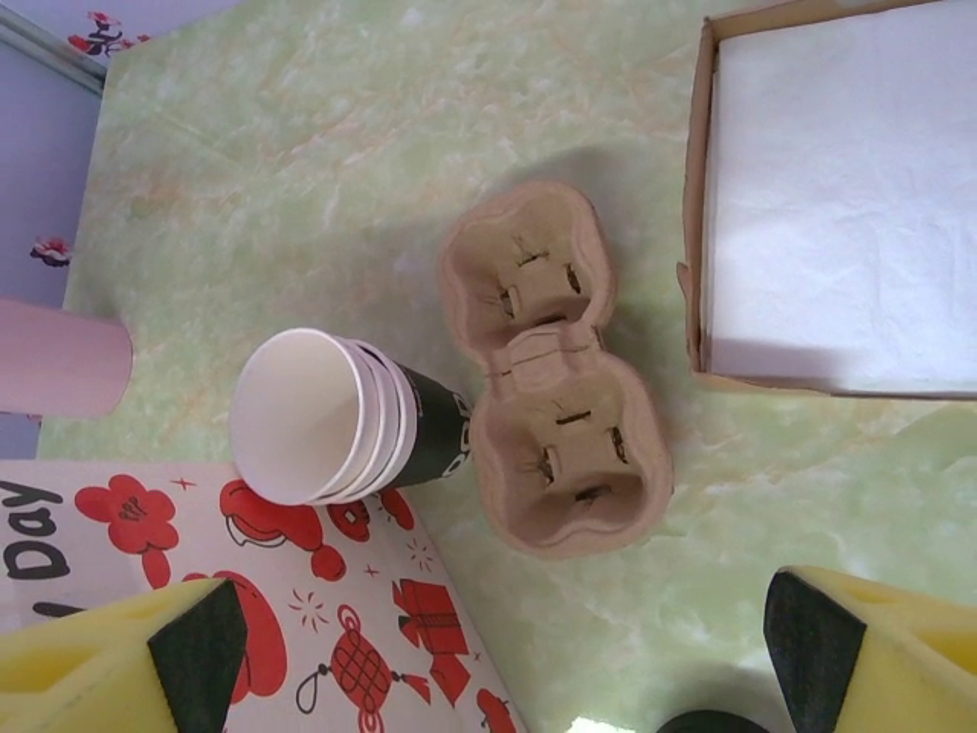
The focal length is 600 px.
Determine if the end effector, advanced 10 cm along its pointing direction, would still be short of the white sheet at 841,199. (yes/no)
yes

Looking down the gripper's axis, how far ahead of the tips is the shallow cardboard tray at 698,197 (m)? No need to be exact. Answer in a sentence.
The gripper's remaining advance to be level with the shallow cardboard tray at 698,197 is 0.27 m.

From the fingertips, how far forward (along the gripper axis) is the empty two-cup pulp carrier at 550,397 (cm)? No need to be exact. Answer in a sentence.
The forward distance from the fingertips along the approach axis to the empty two-cup pulp carrier at 550,397 is 23 cm.

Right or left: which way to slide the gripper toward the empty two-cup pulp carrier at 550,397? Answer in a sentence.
The empty two-cup pulp carrier at 550,397 is positioned to the gripper's right.

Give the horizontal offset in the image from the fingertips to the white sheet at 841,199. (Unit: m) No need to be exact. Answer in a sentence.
The lateral move that lines the hand up with the white sheet at 841,199 is 0.18 m right.

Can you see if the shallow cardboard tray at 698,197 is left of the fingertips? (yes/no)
no

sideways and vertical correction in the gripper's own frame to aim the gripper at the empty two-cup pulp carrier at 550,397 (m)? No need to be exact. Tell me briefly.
Move 0.03 m right and 0.09 m down.

